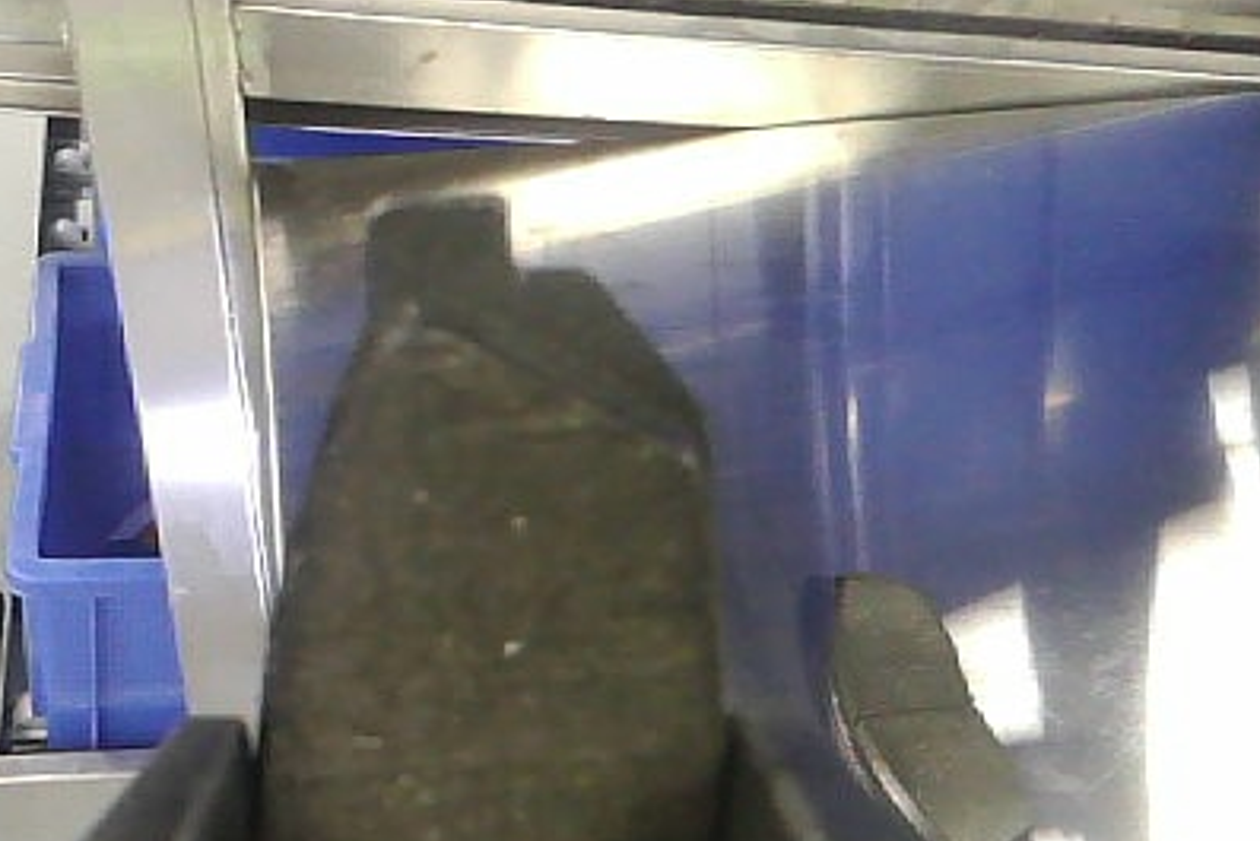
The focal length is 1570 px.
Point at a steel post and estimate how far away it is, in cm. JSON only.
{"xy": [166, 211], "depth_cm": 66.4}
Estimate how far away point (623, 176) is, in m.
0.667
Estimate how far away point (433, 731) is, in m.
0.104
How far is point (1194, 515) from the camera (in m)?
0.491
